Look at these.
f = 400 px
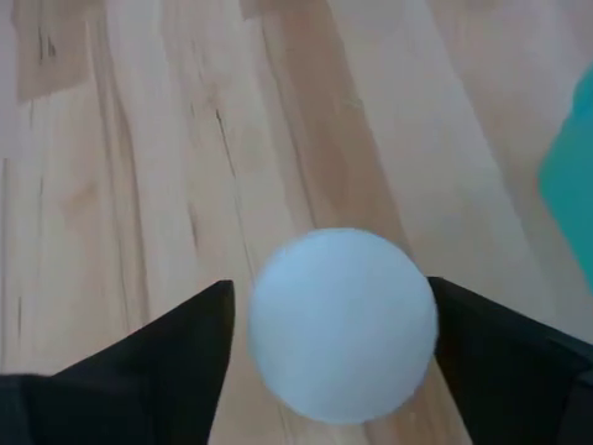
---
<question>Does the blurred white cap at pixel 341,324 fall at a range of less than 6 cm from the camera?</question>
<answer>No</answer>
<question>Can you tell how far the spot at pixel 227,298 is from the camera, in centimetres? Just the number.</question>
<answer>9.8</answer>
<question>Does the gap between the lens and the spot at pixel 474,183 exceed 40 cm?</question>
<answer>No</answer>
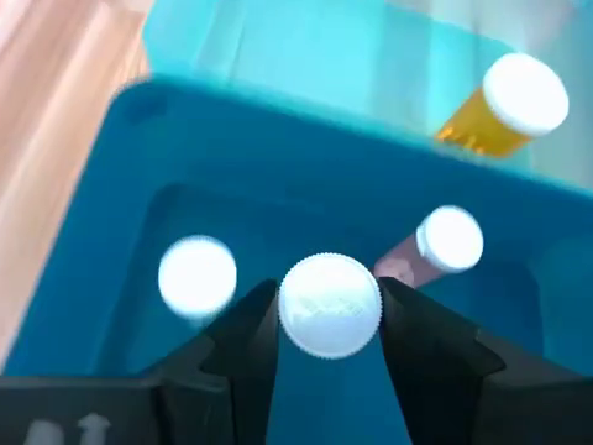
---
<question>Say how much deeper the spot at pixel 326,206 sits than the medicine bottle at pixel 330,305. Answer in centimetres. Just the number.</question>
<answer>12.8</answer>
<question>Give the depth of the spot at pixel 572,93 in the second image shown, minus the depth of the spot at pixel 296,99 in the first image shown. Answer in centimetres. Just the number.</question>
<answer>12.6</answer>
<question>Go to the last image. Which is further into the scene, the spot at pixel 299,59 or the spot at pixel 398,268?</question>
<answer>spot at pixel 299,59</answer>
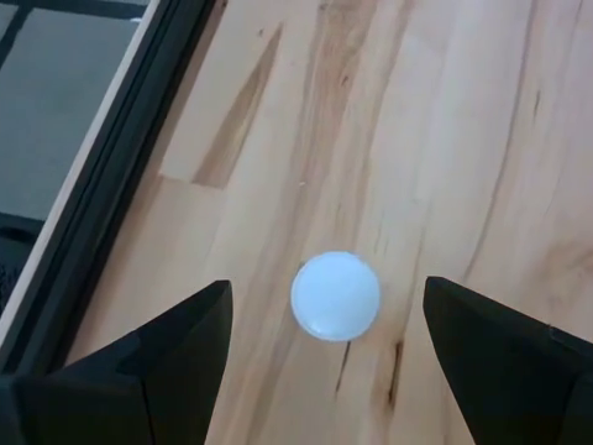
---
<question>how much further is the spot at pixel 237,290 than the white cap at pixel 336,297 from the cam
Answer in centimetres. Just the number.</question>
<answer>6.9</answer>
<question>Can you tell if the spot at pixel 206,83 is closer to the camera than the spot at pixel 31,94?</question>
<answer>Yes</answer>
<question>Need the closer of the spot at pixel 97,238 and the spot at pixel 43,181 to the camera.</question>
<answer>spot at pixel 97,238</answer>
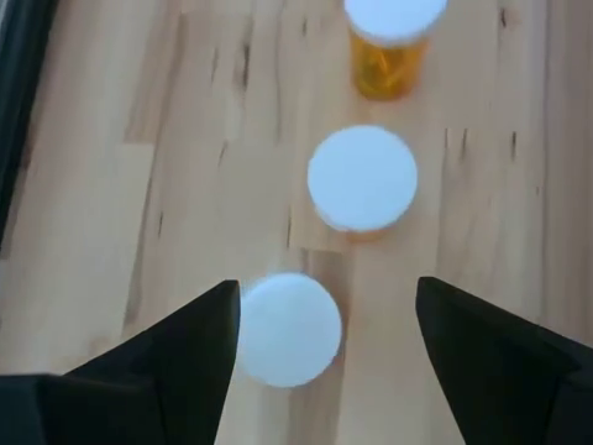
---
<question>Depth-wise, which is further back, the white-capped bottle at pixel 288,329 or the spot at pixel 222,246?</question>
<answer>spot at pixel 222,246</answer>
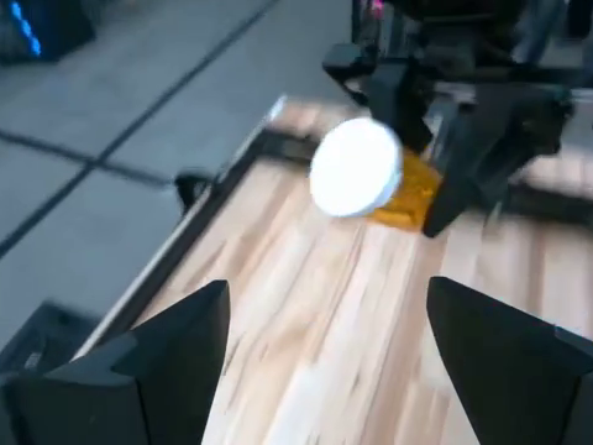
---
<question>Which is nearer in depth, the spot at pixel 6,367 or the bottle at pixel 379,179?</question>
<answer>bottle at pixel 379,179</answer>
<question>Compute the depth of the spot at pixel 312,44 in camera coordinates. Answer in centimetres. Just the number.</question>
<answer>288.8</answer>
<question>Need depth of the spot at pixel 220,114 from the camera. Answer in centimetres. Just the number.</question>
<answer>236.4</answer>
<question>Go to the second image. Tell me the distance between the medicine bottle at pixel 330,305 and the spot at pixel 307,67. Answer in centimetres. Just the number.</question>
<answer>20.7</answer>
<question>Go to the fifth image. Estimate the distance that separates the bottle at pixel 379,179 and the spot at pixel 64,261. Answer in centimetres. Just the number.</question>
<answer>184.5</answer>
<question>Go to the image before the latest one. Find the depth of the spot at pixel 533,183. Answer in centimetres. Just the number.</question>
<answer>21.9</answer>
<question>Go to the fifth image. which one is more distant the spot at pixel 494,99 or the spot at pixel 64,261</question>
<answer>spot at pixel 64,261</answer>
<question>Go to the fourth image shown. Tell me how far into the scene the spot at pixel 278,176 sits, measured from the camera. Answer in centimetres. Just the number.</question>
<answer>23.8</answer>
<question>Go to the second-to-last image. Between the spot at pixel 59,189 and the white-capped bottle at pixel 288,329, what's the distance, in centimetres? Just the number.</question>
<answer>19.0</answer>
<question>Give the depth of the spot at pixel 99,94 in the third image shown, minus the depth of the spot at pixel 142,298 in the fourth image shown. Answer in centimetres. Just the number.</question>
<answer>108.8</answer>
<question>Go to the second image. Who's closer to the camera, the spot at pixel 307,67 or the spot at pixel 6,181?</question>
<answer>spot at pixel 6,181</answer>
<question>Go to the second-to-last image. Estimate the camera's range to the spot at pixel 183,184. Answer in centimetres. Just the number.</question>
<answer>24.4</answer>
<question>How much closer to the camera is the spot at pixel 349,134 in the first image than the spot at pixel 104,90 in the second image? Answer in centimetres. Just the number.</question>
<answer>4.3</answer>
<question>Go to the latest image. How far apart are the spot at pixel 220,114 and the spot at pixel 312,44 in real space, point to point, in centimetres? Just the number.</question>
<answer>100.9</answer>
